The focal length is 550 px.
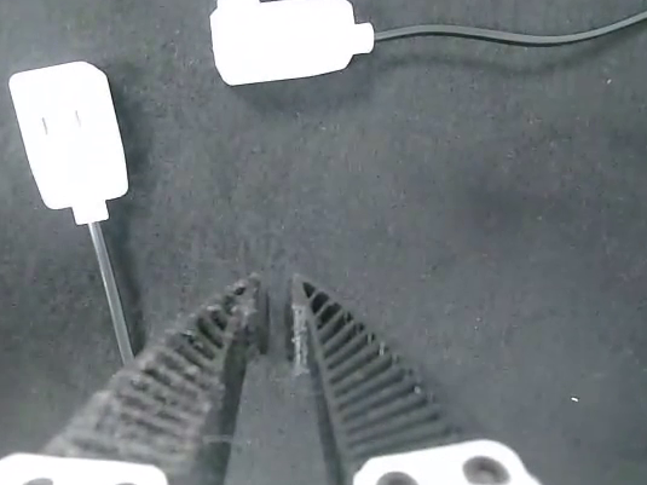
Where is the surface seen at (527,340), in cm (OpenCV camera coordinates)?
(8.3, 4.0, 23.0)

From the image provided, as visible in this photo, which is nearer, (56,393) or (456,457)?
(456,457)

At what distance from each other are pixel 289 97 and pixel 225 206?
50mm

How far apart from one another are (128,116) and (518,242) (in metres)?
0.162

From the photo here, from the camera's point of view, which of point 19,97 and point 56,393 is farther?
point 56,393

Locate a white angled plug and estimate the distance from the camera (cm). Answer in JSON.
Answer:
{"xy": [287, 38], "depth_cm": 18.6}

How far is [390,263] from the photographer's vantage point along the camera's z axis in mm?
223

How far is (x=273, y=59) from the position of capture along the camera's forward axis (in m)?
0.191

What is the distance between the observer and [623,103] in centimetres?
21.8

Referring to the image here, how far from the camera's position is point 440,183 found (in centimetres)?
21.9

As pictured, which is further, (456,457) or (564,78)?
(564,78)

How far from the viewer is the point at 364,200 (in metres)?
0.218

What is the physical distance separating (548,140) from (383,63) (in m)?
0.072

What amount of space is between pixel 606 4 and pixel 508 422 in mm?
170

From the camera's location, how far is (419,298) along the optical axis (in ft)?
0.740

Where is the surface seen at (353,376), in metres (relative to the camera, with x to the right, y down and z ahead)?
(0.005, 0.024, 0.099)

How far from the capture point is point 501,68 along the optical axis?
0.699 feet

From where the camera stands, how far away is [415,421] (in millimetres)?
89
